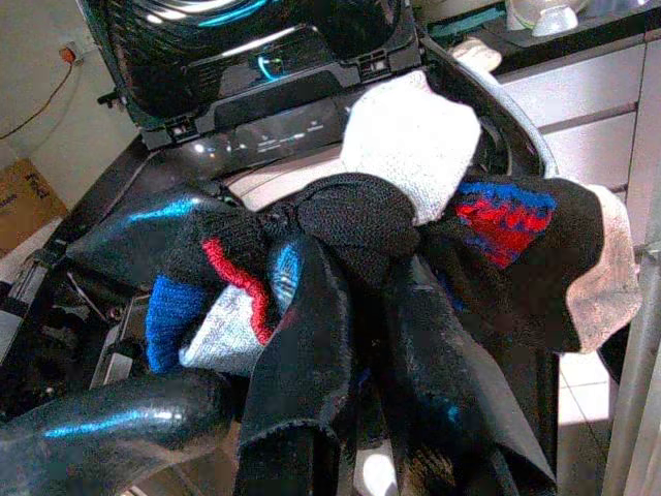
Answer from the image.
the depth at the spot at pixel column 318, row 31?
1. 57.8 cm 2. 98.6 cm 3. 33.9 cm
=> 1
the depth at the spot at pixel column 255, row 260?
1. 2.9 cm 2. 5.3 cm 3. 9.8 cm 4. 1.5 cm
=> 3
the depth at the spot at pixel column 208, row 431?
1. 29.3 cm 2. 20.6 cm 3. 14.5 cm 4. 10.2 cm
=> 4
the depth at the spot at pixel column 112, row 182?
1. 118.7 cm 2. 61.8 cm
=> 2
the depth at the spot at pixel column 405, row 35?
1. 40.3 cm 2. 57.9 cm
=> 2
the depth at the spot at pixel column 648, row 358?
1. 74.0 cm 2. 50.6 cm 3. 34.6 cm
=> 3
